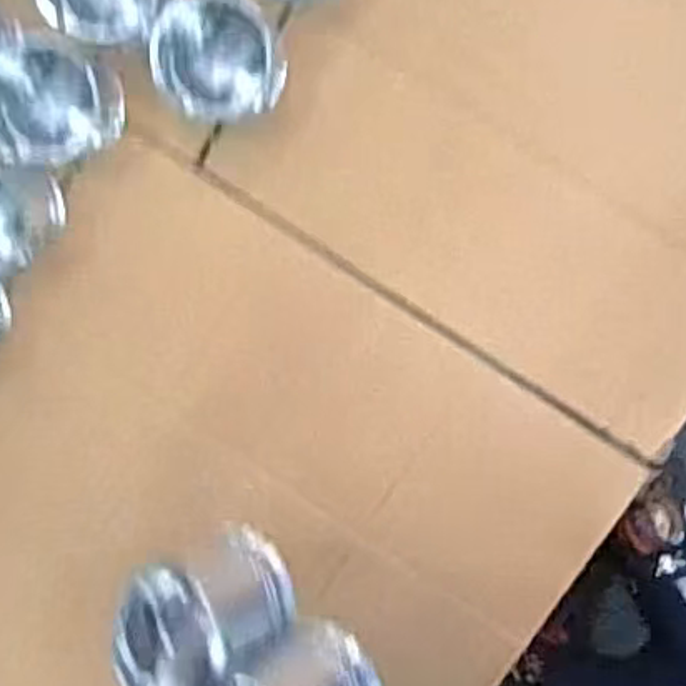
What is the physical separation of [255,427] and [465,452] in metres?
0.19

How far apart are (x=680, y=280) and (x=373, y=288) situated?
0.26 m

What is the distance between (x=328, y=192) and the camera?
0.82 m

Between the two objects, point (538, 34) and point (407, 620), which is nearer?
point (538, 34)

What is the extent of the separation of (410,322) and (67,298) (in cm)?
30.3

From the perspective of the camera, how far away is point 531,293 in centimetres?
79.9

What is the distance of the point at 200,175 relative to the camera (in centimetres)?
83.5

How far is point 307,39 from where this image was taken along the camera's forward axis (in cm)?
80.3

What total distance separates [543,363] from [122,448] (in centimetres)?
38.1

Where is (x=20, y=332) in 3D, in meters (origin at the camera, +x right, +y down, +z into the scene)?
(-0.281, -0.010, 0.865)

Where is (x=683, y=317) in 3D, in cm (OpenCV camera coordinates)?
(28.8, -2.2, 79.6)

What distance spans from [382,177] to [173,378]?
0.845ft

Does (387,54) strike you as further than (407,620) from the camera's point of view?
No

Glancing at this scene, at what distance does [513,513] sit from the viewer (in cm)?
83.6

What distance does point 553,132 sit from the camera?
30.52 inches

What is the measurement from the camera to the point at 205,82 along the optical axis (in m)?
0.78

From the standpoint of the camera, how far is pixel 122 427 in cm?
87.7

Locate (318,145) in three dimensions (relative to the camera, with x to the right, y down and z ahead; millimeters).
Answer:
(-20, -168, 820)

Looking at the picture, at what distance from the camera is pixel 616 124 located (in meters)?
0.77

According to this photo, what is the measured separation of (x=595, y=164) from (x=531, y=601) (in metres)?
0.39
